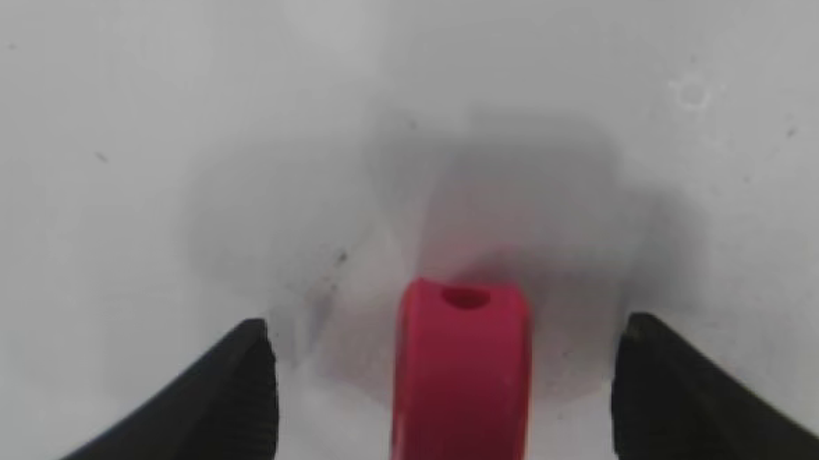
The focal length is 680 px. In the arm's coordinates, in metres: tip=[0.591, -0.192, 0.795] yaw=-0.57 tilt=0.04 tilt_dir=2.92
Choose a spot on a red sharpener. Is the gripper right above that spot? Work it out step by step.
Red sharpener: at (460, 414)
Where the gripper would land: (442, 338)
Error right in the image ~ 0.003 m
Error up in the image ~ 0.006 m (measured in the arm's xy plane; from this camera angle, the point appears below the landing spot)
Image right, in the arm's axes = (cos(yaw), sin(yaw)) = (cos(-0.57), sin(-0.57)) = (0.842, -0.540)
Image up, in the arm's axes = (-sin(yaw), cos(yaw)) = (0.540, 0.842)
Move = error right * image right + error up * image up = 0.003 * (0.842, -0.540) + 0.006 * (0.540, 0.842) = (0.006, 0.003) m
Target = tip + move = (0.591, -0.192) + (0.006, 0.003) = (0.597, -0.189) m
Length of the move = sqrt(0.006**2 + 0.003**2) = 0.007 m
Lined up (within 0.02 m)? 0.007 < 0.02, so yes
